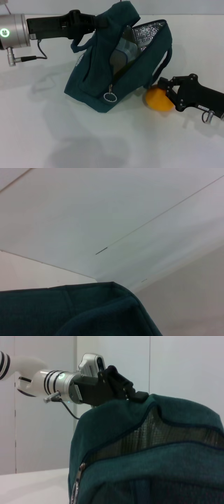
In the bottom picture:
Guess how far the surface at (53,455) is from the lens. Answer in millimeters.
1232 millimeters.
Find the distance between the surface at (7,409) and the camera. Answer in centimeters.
108.5 centimeters.
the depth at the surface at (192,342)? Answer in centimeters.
53.2 centimeters.
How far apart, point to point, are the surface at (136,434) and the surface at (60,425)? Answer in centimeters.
102.4 centimeters.
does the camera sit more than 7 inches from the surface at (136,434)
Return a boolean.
True
